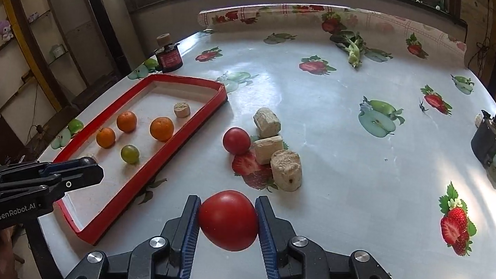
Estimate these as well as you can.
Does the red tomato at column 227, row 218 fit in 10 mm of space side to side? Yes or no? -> no
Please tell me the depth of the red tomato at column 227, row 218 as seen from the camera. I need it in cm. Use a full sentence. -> Measured from the camera, the red tomato at column 227, row 218 is 10 cm away.
